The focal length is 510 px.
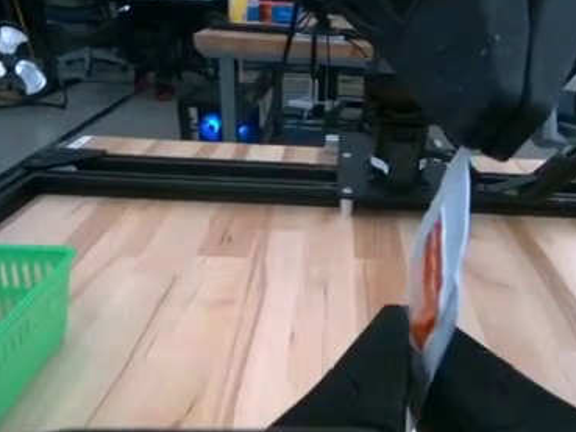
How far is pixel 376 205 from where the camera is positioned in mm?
503

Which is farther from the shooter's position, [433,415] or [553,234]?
[553,234]

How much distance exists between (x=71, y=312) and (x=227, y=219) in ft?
0.560

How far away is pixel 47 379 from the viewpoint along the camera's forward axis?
30.6 cm

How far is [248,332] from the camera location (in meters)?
0.338

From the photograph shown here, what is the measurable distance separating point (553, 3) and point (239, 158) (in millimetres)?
574

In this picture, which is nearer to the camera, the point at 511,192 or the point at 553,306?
the point at 553,306

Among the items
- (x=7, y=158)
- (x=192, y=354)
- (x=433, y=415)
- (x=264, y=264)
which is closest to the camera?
(x=433, y=415)

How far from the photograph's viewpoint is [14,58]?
3.878m

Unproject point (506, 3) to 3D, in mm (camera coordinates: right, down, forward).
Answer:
(34, -33, 75)

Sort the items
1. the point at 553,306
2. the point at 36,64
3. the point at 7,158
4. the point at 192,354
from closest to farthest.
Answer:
1. the point at 192,354
2. the point at 553,306
3. the point at 7,158
4. the point at 36,64

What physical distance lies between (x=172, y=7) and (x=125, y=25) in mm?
469

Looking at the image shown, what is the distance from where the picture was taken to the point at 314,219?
1.619ft

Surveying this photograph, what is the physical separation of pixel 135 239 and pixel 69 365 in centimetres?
15.9

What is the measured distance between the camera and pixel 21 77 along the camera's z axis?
3.882 m

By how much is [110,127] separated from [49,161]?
311.2 cm

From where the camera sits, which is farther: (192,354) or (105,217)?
(105,217)

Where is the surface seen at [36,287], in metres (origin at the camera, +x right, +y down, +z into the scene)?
(-0.136, 0.040, 0.296)

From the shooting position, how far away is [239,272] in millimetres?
408

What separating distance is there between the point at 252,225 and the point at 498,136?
1.345ft

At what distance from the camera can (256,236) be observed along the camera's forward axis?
18.13 inches

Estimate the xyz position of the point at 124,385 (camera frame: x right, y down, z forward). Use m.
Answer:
(-0.092, 0.097, 0.298)

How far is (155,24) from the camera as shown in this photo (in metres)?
4.099
